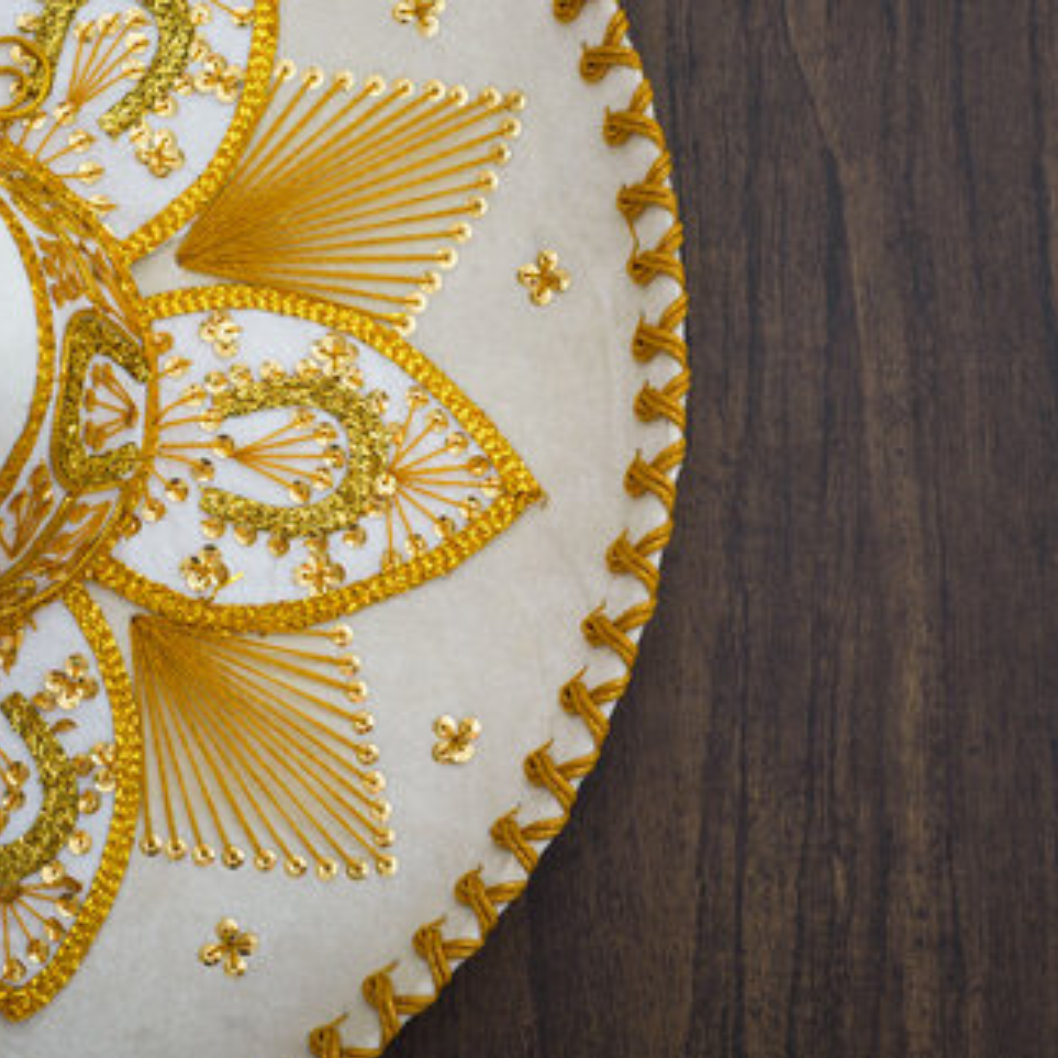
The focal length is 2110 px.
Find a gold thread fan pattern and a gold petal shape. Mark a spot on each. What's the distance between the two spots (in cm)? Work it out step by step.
Gold thread fan pattern: at (357, 189), depth ~ 66.3 cm
Gold petal shape: at (304, 466), depth ~ 65.0 cm
Difference across the image ~ 8.9 cm
Depth difference = 66.3 - 65.0 = 1.3 cm
Straight-line distance = sqrt(difference across the image**2 + depth difference**2) = sqrt(8.9**2 + 1.3**2) = 9.0 cm
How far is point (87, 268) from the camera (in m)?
0.594
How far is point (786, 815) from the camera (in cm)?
81.3
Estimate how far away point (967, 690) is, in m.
0.817
